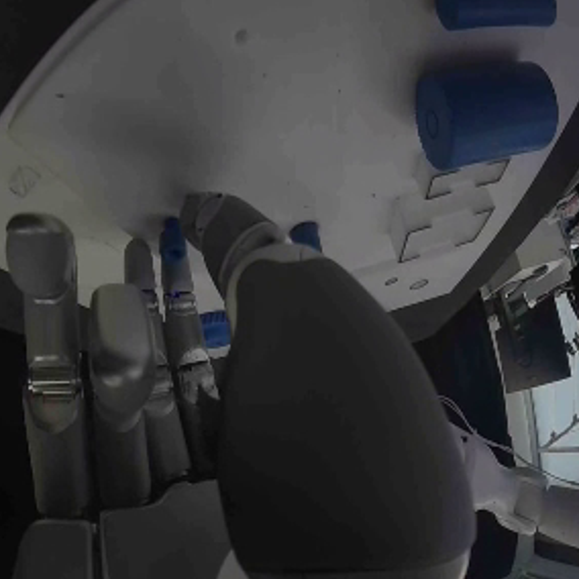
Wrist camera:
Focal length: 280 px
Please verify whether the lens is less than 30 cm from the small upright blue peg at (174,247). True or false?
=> true
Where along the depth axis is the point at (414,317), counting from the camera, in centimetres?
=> 46 cm
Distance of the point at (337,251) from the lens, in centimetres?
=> 22 cm
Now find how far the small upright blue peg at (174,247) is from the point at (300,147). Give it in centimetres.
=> 7 cm
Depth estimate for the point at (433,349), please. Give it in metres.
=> 1.30 m
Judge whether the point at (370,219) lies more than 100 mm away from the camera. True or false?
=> true
